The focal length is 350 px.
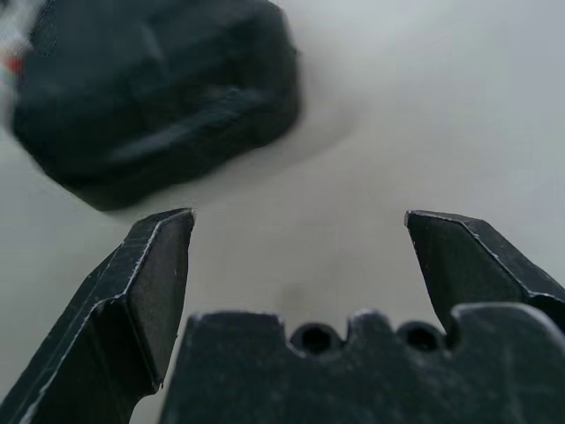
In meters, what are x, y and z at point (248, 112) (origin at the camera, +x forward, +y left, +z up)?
(0.171, 0.015, 0.046)

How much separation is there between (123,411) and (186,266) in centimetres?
4.0

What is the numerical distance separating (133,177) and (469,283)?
0.15 metres

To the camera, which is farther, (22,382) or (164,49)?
(164,49)

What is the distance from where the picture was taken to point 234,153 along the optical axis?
18.5 centimetres

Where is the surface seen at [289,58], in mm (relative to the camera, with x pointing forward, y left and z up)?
(175, -5, 75)

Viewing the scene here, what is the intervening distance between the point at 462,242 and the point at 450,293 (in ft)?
0.04

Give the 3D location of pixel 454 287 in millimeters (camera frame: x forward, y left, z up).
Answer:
(77, -39, -18)

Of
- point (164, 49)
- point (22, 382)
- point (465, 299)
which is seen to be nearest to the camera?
point (22, 382)

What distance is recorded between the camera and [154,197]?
0.599ft

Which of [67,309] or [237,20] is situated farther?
[237,20]

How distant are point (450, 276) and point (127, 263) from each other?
0.226ft

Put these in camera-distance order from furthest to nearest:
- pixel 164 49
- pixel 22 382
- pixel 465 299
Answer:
pixel 164 49, pixel 465 299, pixel 22 382

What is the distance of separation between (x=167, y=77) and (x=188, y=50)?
0.01 metres

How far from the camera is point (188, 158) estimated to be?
0.572 feet

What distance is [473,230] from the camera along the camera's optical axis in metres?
0.07

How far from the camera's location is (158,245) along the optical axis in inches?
2.85

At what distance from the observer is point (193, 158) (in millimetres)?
176

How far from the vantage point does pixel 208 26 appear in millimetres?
160

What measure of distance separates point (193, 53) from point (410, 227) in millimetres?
120

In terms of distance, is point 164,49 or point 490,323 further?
point 164,49

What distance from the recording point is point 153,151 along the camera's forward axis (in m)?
0.17

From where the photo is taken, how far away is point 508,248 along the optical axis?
6.8 centimetres
